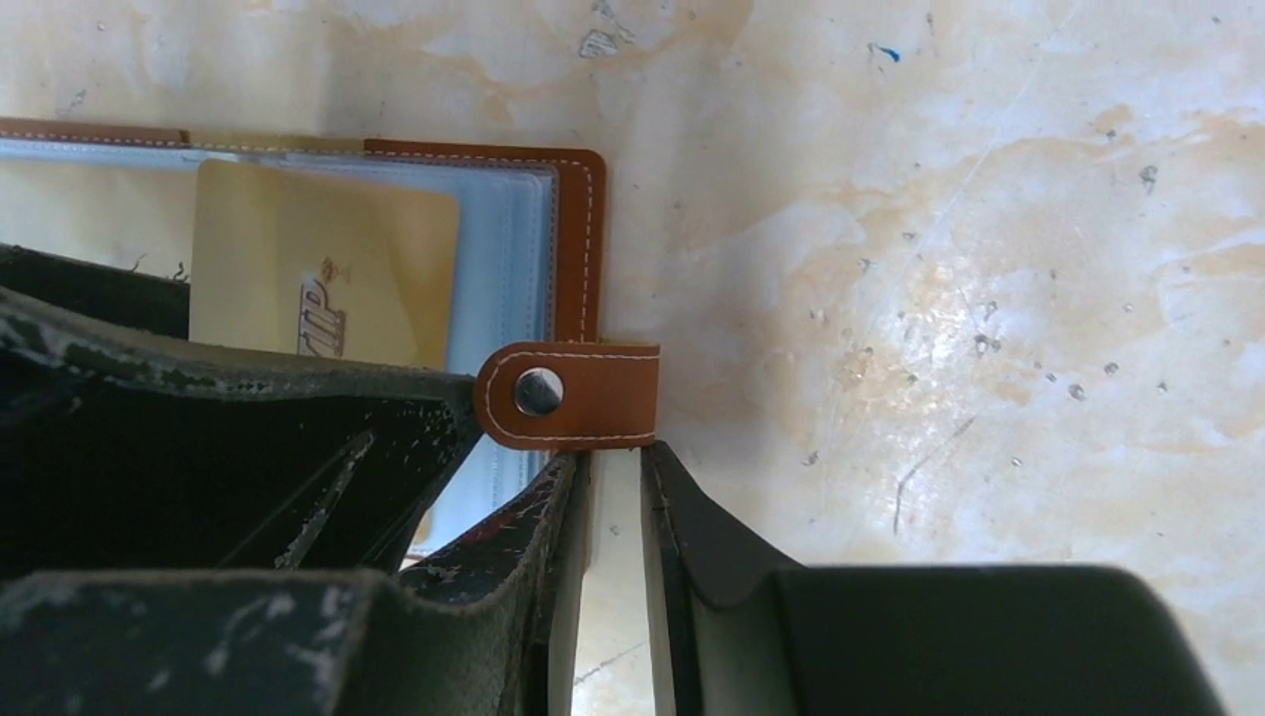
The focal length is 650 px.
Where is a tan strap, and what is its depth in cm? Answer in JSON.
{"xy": [598, 418], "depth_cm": 12.9}
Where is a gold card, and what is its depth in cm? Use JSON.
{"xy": [322, 249], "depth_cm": 13.8}
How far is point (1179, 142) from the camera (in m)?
0.118
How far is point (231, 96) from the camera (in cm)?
15.5
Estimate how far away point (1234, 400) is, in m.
0.125
